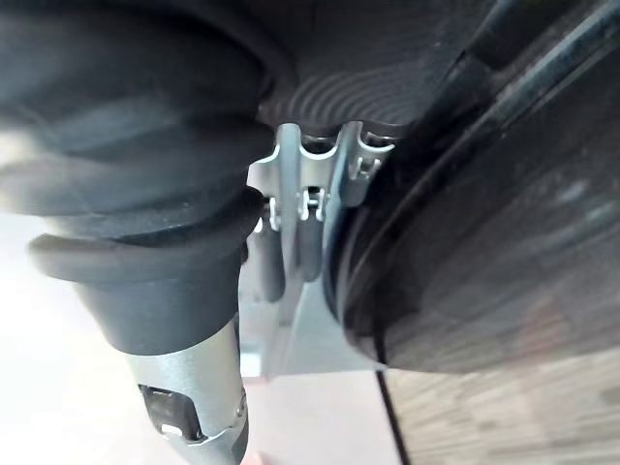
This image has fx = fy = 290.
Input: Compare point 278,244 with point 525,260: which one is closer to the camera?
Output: Point 525,260
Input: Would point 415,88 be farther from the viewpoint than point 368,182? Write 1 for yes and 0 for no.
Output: 0
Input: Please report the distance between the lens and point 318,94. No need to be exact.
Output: 7cm
